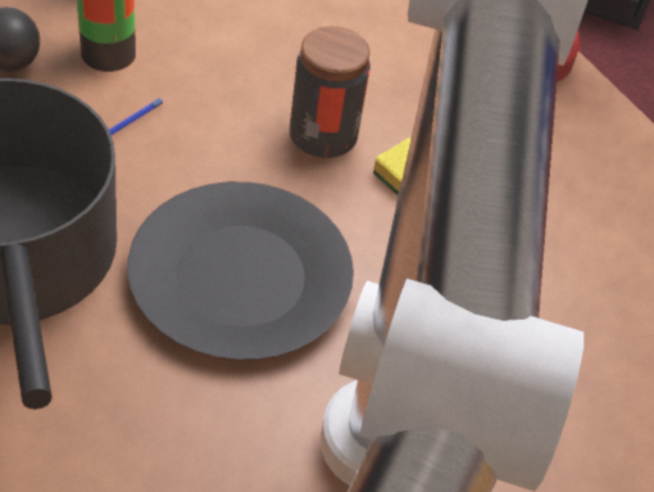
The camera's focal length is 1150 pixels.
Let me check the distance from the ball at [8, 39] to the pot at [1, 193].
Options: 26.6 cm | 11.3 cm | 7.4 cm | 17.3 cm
17.3 cm
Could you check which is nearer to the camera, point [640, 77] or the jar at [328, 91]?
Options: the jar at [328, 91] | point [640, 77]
the jar at [328, 91]
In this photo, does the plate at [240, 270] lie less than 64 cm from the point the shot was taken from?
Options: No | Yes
No
